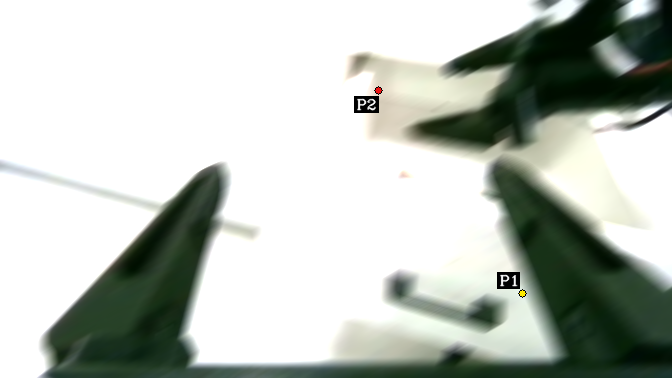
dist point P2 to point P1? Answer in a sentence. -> The vector from point P2 to point P1 has a length of 39.4 cm.
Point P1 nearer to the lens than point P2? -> yes
